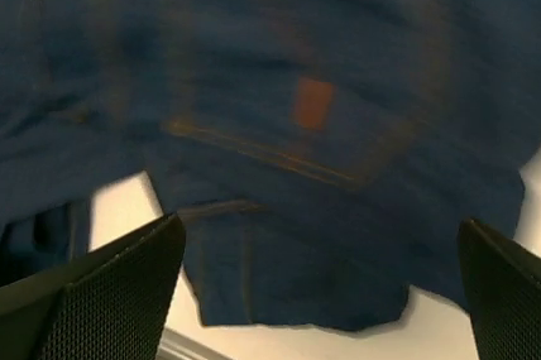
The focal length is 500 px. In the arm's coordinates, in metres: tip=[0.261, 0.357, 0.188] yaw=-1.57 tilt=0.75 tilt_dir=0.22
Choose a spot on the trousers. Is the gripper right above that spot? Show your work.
Trousers: at (314, 49)
Where the gripper would land: (378, 159)
Gap right in the picture: about -0.037 m
Gap up in the picture: about 0.062 m
Picture right, in the arm's axes = (cos(yaw), sin(yaw)) = (cos(-1.57), sin(-1.57)) = (0.001, -1.000)
Picture up, in the arm's axes = (-sin(yaw), cos(yaw)) = (1.000, 0.001)
Move = gap right * picture right + gap up * picture up = -0.037 * (0.001, -1.000) + 0.062 * (1.000, 0.001) = (0.062, 0.037) m
Target = tip + move = (0.261, 0.357) + (0.062, 0.037) = (0.323, 0.394) m
Distance to move = sqrt(0.062^2 + 0.037^2) = 0.072 m
Lined up (within 0.02 m)? 0.072 >= 0.02, so no
